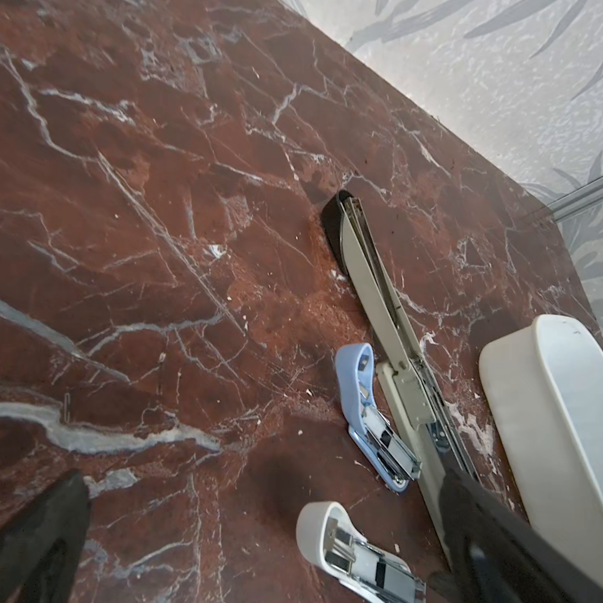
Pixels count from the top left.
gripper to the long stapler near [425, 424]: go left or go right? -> Right.
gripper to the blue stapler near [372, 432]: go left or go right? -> Right.
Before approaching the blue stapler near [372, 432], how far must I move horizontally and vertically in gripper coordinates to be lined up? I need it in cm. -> 7.5 centimetres to the right, then 9.9 centimetres down.
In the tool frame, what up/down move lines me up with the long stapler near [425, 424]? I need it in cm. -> 11.6 centimetres down.
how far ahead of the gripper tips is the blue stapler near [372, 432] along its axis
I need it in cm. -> Approx. 10.9 centimetres.
